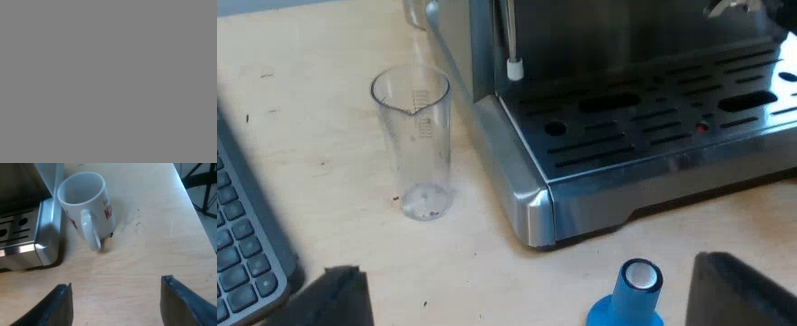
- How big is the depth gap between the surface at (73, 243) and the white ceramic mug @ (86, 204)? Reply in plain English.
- The surface at (73, 243) is 8.4 cm farther back.
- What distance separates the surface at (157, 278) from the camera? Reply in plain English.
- Close to 32.4 cm.
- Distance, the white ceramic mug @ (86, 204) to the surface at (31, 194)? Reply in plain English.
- Around 14.9 cm, point to point.
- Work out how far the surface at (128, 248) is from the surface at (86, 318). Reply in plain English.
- Close to 13.6 cm.
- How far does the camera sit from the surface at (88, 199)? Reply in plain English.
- Approximately 39.4 cm.
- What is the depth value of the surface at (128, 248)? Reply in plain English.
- I'd estimate 36.9 cm.
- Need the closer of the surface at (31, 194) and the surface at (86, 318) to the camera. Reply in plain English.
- The surface at (86, 318) is closer.
